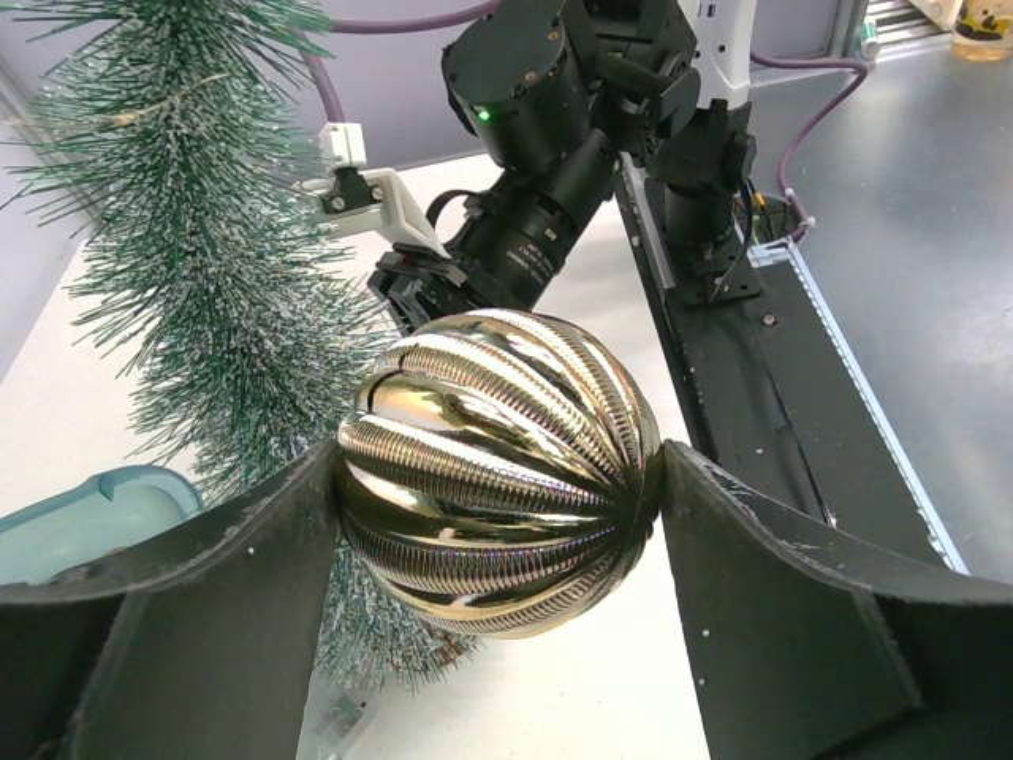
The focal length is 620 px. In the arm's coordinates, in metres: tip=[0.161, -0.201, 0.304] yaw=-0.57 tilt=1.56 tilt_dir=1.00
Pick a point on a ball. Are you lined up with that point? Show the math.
Ball: pixel (500, 442)
Spot straight below the gripper: (504, 458)
Gap right in the picture ≈ 0.005 m
Gap up in the picture ≈ -0.013 m, after correcting for the viewing angle (in raw pixels, the point is above the landing spot)
Picture right, in the arm's axes = (cos(yaw), sin(yaw)) = (cos(-0.57), sin(-0.57)) = (0.842, -0.540)
Picture up, in the arm's axes = (-sin(yaw), cos(yaw)) = (0.540, 0.842)
Move = gap right × picture right + gap up × picture up = 0.005 × (0.842, -0.540) + (-0.013) × (0.540, 0.842) = (-0.003, -0.014) m
Goal = tip + move = (0.161, -0.201) + (-0.003, -0.014) = (0.158, -0.215) m
Length of the move = √((-0.003)² + (-0.014)²) = 0.014 m
Lined up (within 0.02 m)? 0.014 < 0.02, so yes
